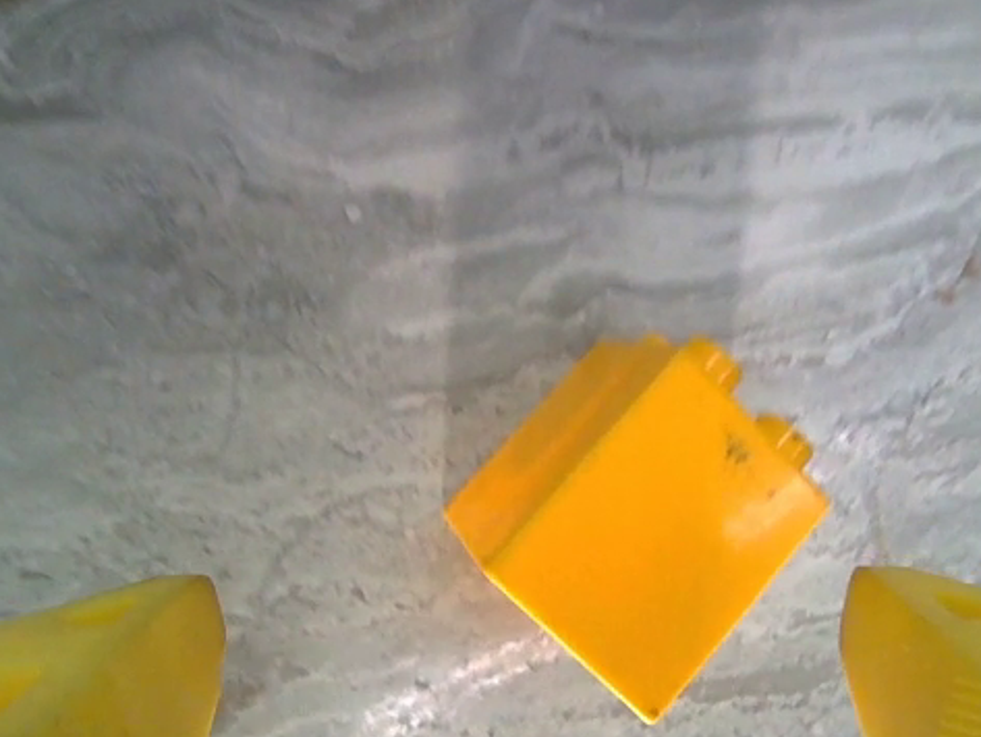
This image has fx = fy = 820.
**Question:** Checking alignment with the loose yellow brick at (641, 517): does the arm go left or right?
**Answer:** I'd say right.

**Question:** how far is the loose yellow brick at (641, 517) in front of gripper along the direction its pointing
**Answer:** Close to 0.5 inches.

